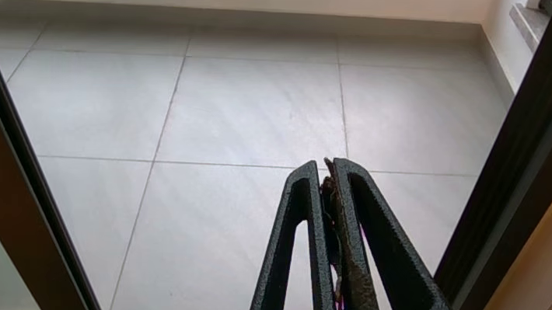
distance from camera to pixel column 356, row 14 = 203.3 cm
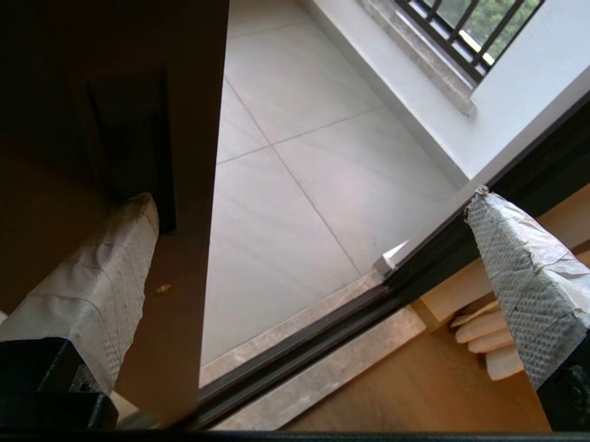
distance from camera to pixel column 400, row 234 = 142.8 cm
